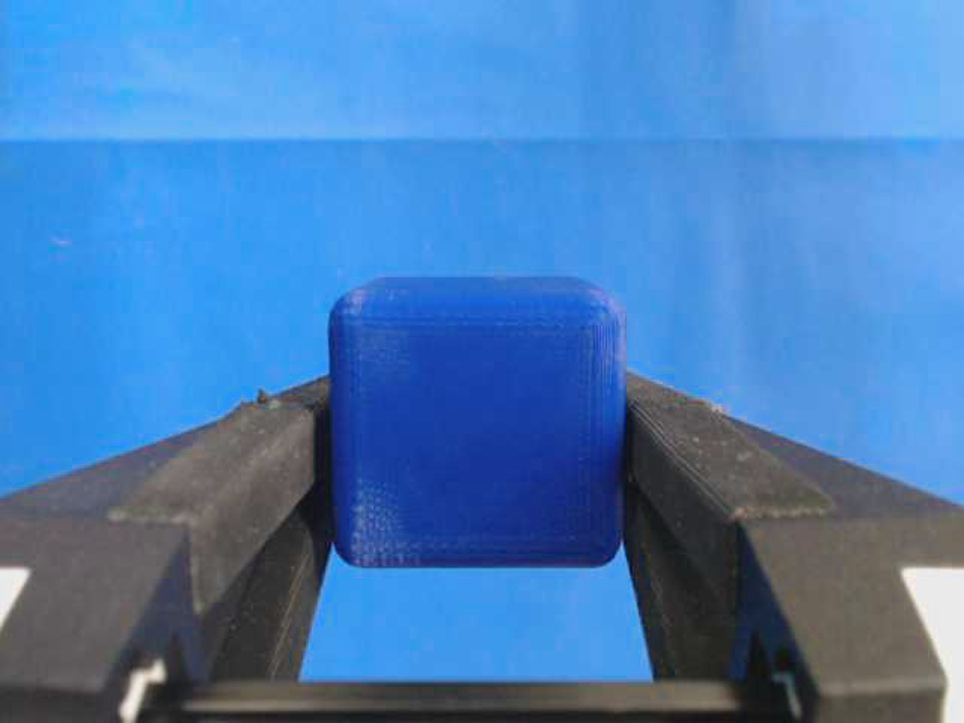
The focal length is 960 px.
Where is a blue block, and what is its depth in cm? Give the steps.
Position in the image: (476, 422)
Opposite edges: (330, 421), (625, 421)
Apparent span = 625 - 330 = 295 px
Actual span ~ 4.1 cm
Distance = focal length * actual span / apparent span = 960 * 4.1 / 295 = 13.3 cm
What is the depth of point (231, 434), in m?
0.124
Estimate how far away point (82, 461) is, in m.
0.348
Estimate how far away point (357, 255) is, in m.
0.351
